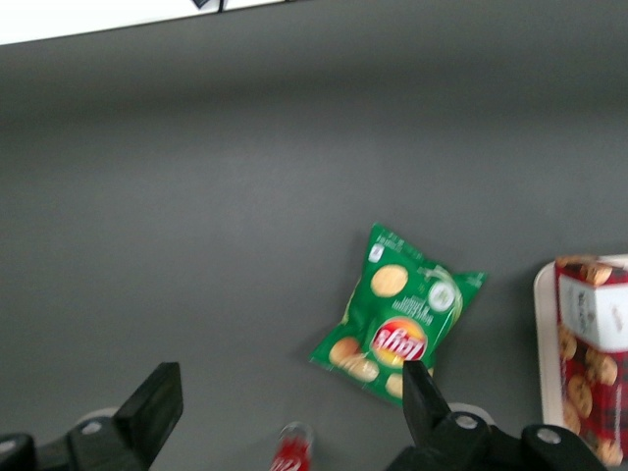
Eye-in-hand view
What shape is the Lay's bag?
It is roughly rectangular, like a small pillow.
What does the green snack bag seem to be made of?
It seems to be made of thin plastic film.
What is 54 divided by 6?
Nine
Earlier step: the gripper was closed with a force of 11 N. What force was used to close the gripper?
The gripper was closed with a force of 11 N.
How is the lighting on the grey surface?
Dim and fairly soft
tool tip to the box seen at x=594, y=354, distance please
43.5 cm
